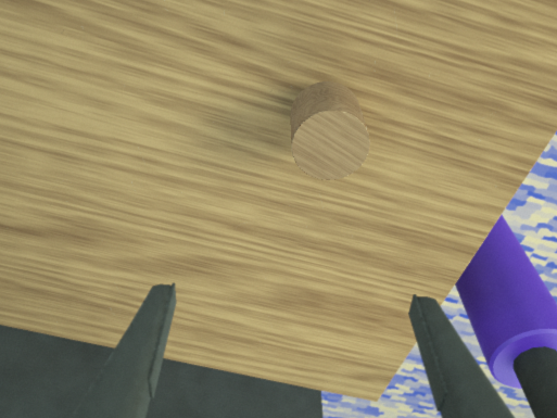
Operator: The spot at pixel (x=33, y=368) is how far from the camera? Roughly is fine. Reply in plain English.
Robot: The range from the camera to the spot at pixel (x=33, y=368) is 714 millimetres.
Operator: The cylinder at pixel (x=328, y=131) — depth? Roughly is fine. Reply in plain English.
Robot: From the viewpoint of this photo, the cylinder at pixel (x=328, y=131) is 350 millimetres away.
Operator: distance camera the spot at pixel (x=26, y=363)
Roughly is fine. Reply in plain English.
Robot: From the lens, the spot at pixel (x=26, y=363) is about 718 millimetres away.
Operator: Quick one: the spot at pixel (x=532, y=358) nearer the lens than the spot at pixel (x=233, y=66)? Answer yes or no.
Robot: no
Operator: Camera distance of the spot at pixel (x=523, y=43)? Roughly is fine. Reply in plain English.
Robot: The camera sees the spot at pixel (x=523, y=43) at a depth of 369 millimetres.
